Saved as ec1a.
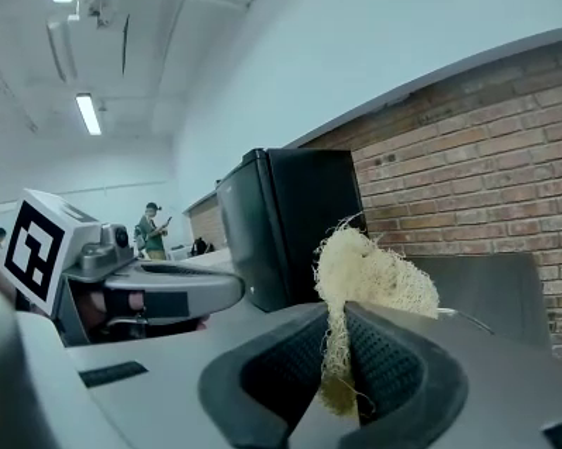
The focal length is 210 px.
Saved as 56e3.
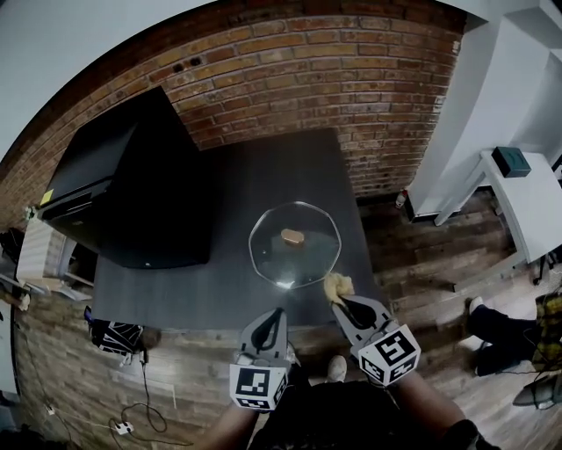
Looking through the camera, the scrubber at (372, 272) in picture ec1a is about 10.7 centimeters away.
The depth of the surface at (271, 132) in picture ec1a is 127.0 centimeters.
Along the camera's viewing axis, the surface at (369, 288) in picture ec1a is 10.6 centimeters out.
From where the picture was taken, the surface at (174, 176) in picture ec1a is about 411.6 centimeters away.
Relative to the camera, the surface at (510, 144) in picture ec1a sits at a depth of 39.2 centimeters.
